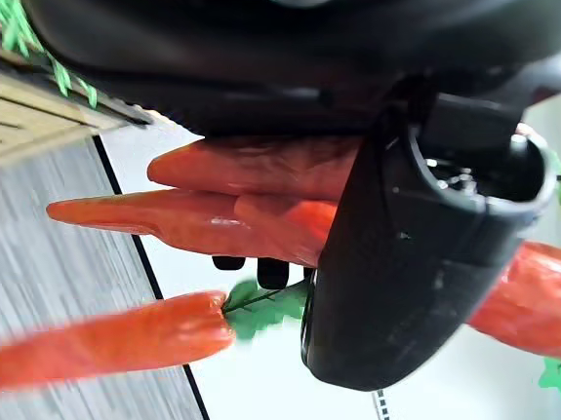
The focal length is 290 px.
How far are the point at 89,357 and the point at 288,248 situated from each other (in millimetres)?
119

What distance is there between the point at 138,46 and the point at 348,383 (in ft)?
0.317

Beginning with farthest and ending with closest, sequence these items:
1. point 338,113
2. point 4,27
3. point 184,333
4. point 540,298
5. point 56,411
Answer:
1. point 56,411
2. point 4,27
3. point 184,333
4. point 540,298
5. point 338,113

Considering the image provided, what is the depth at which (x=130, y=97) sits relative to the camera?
0.076 m

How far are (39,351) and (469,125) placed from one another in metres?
0.203

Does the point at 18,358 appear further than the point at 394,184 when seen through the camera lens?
Yes

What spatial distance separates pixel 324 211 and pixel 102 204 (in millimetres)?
103

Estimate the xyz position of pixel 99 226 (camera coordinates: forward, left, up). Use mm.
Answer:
(143, 84, -8)

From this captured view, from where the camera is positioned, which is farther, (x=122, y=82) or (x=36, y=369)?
(x=36, y=369)

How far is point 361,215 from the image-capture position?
0.207 ft

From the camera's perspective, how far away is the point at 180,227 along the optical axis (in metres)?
0.130

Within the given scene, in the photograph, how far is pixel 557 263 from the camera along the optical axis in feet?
0.306

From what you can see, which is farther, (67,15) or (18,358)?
(18,358)

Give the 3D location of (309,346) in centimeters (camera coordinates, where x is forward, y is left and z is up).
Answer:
(8.7, -0.9, -4.1)

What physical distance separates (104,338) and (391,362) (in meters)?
0.142

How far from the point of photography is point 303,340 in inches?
3.66

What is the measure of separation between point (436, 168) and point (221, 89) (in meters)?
0.048

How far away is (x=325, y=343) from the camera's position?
8.0 centimetres

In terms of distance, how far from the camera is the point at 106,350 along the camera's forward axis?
0.149 meters

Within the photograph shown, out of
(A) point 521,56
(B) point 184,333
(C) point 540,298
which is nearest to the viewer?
(A) point 521,56

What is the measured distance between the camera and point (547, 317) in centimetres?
9.2

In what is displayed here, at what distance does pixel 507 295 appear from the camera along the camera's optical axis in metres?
0.094

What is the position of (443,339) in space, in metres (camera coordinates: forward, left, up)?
(0.066, -0.038, -0.030)
